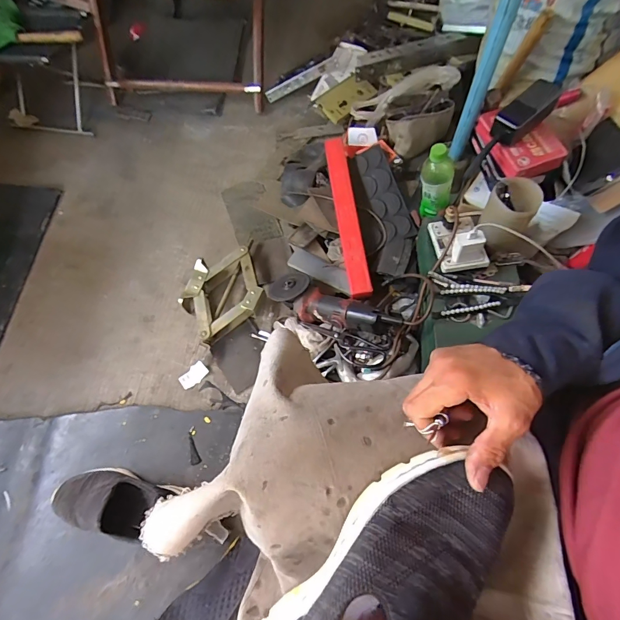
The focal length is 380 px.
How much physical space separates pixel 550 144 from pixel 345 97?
48.1 cm

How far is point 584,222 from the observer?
639 millimetres

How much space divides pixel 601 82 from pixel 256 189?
714 mm

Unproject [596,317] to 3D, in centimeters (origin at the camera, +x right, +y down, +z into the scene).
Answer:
(23.3, 0.6, 30.5)

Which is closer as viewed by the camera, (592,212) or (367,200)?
(592,212)

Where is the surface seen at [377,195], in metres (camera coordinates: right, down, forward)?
(0.151, -0.255, 0.836)

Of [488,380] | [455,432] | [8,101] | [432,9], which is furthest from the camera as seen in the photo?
[8,101]

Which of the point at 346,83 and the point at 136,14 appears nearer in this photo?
the point at 346,83

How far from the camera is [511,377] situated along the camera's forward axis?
306mm

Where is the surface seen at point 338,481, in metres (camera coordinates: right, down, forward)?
(0.024, 0.146, 0.320)

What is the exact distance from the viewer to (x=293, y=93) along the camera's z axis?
0.986 meters

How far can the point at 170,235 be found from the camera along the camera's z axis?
93.7 cm

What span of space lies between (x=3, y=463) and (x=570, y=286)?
37.42 inches

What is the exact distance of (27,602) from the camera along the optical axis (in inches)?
24.51

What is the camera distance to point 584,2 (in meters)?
0.563

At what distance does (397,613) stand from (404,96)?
2.799 feet

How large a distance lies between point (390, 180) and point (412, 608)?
0.760 m

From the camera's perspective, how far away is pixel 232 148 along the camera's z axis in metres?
1.022

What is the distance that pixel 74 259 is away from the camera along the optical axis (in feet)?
2.927

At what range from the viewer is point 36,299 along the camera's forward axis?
2.793 feet

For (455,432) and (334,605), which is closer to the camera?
(334,605)

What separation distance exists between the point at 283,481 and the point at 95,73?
114.3 cm

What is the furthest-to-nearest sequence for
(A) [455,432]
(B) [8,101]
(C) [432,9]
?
(B) [8,101]
(C) [432,9]
(A) [455,432]
